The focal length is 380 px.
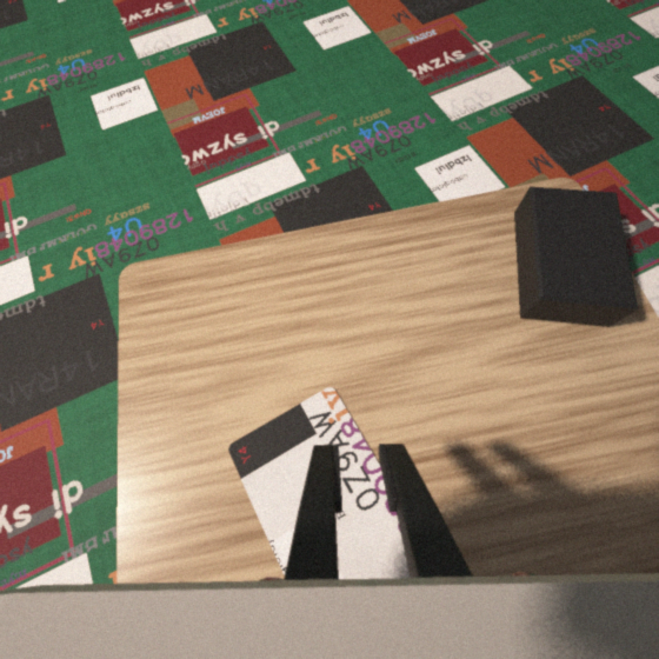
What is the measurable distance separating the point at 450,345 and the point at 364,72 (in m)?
0.202

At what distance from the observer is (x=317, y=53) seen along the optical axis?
27.1 centimetres

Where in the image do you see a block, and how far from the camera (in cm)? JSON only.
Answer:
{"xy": [572, 258], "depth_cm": 17.1}

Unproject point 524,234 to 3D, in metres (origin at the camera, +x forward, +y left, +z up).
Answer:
(0.190, -0.097, 0.047)

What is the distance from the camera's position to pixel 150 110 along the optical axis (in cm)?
25.7

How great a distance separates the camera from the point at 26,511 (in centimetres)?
16.5

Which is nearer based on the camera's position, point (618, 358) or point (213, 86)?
point (618, 358)

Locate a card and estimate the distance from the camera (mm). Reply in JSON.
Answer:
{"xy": [281, 478], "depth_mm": 162}

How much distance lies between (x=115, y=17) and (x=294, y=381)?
13.02 inches

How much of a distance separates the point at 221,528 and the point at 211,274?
12.2cm

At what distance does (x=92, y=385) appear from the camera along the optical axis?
185 millimetres

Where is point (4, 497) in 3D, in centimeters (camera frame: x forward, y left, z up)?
(16.7, 14.3, -7.3)

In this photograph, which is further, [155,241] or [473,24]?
[473,24]

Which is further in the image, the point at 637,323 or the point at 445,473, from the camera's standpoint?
the point at 637,323

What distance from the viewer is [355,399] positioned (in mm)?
174

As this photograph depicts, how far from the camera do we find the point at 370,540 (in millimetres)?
152

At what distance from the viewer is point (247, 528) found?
0.513 ft

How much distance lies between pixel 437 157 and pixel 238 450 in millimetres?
198

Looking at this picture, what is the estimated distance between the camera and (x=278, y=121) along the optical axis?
24.7cm
